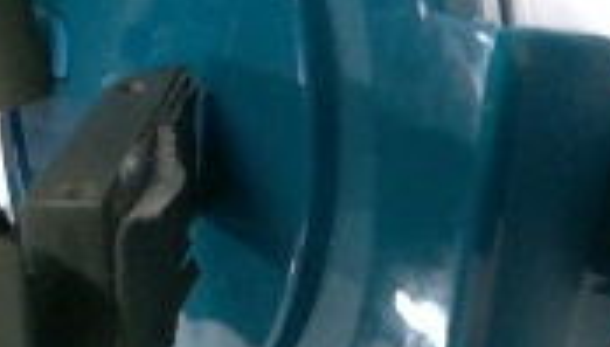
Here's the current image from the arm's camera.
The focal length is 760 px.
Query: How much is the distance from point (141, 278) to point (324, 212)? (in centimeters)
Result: Around 2.1 cm.
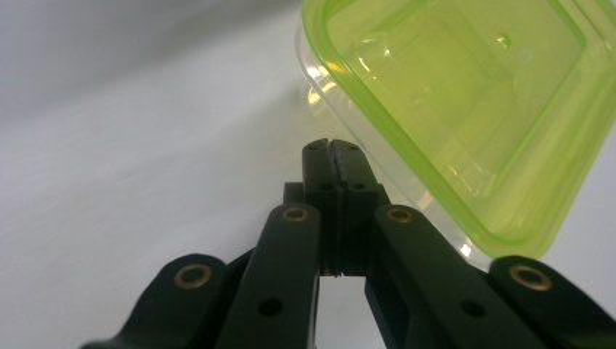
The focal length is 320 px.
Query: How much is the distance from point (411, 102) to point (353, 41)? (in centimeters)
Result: Around 4.5 cm.
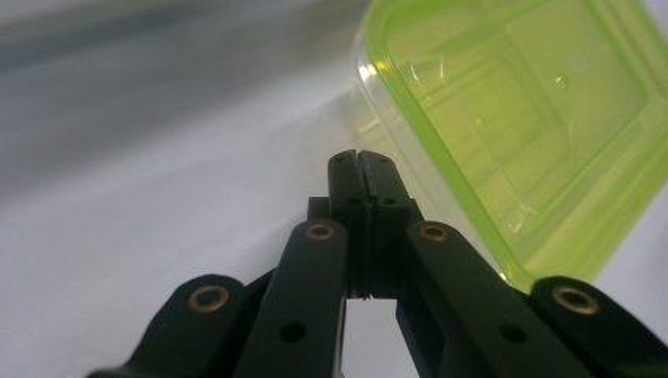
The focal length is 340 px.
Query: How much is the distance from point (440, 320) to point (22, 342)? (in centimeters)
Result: Around 10.9 cm.
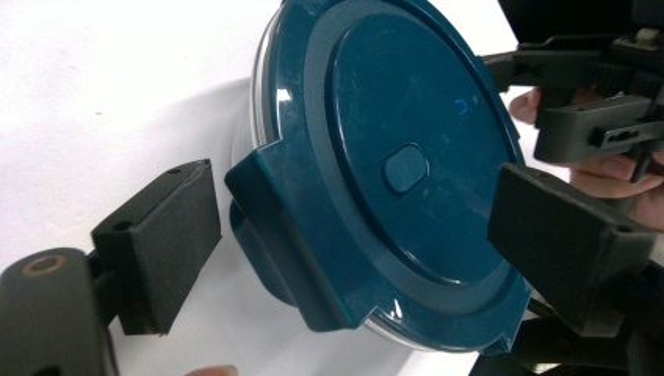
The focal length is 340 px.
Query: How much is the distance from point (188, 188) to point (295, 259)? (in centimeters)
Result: Around 3.1 cm.
